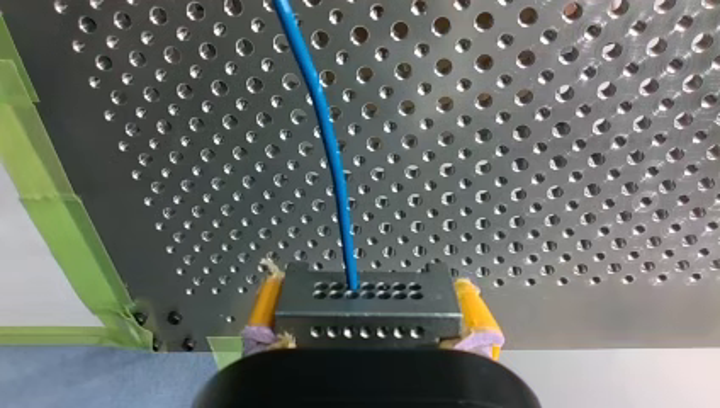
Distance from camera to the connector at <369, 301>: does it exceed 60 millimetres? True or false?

True.

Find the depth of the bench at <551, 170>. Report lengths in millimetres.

289 millimetres, roughly.

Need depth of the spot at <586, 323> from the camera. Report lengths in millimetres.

The spot at <586, 323> sits about 357 millimetres away.

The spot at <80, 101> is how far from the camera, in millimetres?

I'd estimate 292 millimetres.

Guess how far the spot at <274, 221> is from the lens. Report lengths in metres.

Approximately 0.333 metres.

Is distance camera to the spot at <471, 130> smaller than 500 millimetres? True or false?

True.

